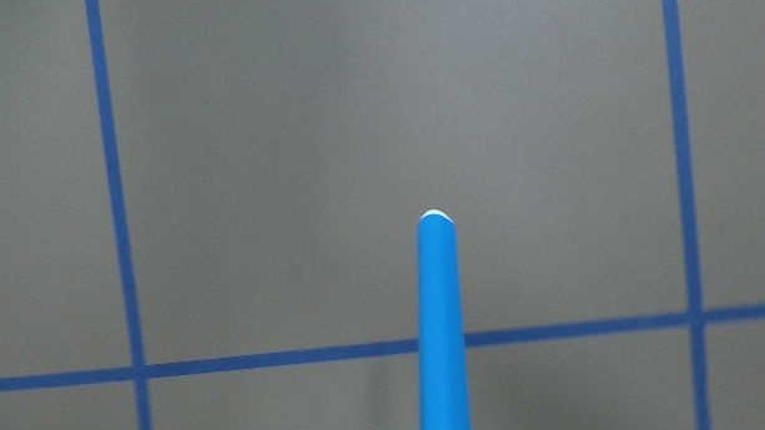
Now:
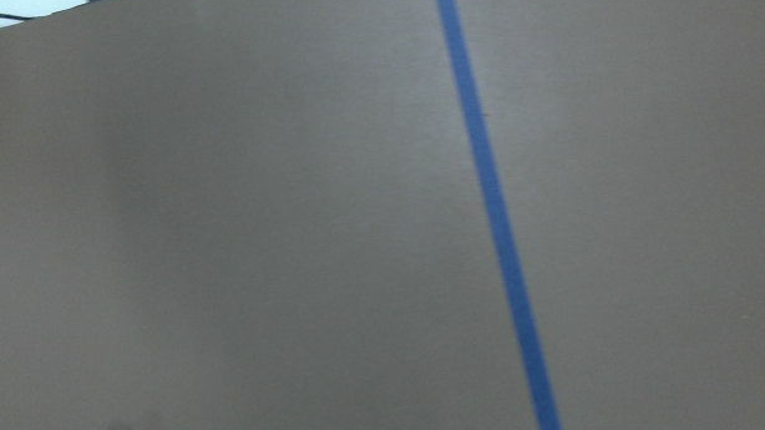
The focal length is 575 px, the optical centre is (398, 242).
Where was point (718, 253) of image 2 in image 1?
out of view
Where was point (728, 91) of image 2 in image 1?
out of view
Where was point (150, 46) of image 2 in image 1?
out of view
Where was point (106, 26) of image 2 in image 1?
out of view
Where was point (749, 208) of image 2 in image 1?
out of view
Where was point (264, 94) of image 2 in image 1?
out of view
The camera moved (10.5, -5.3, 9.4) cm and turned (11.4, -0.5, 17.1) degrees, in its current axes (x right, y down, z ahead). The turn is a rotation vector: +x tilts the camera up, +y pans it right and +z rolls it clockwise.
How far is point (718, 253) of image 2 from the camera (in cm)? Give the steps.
In image 1: out of view, so can't triangulate
Depth by eye ≈ 28.3 cm
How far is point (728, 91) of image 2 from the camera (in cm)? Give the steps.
In image 1: out of view, so can't triangulate
Depth by eye ≈ 30.1 cm
